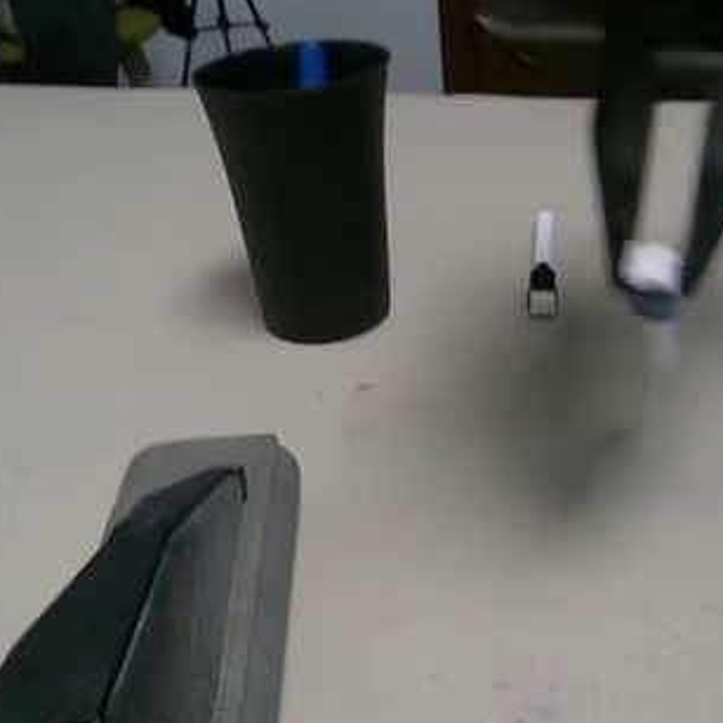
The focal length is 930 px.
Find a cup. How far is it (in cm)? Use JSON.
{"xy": [293, 177], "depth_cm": 36.8}
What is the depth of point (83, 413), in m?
0.386
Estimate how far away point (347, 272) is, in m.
0.400
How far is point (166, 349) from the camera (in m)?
0.425
